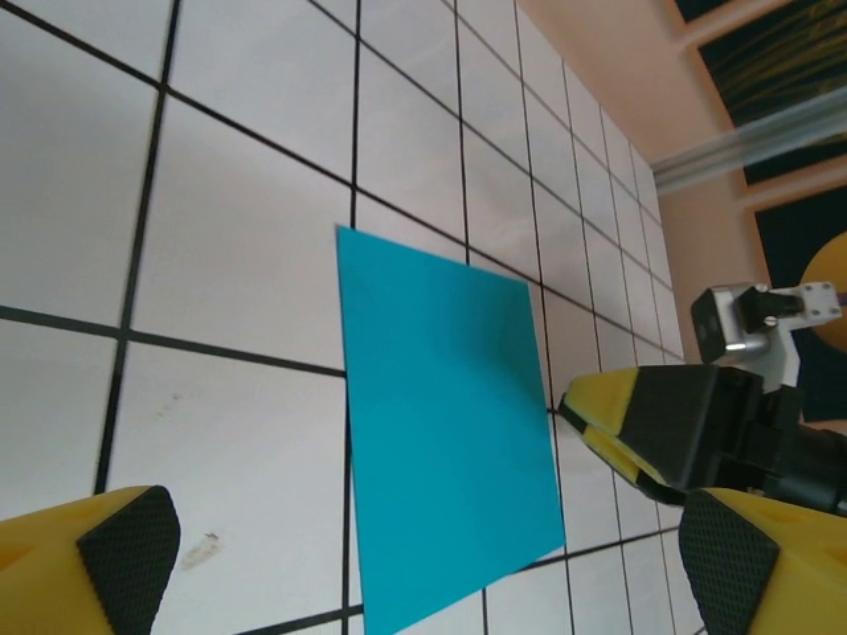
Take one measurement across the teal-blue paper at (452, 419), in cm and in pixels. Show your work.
Real size ≈ 18.9 cm
Edge pixels: (440, 257), (465, 595)
Size in the image = √((465 − 440)² + (595 − 257)²) = 339 px
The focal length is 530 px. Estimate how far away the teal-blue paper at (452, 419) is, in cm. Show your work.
Depth = focal length × real size ÷ size in the image = 530 × 18.9 ÷ 339 = 29.5 cm
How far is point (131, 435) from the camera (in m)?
0.168
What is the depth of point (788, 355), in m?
0.267
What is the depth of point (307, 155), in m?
0.254
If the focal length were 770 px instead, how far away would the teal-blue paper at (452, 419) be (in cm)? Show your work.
Depth = focal length × real size ÷ size in the image = 770 × 18.9 ÷ 339 = 42.9 cm
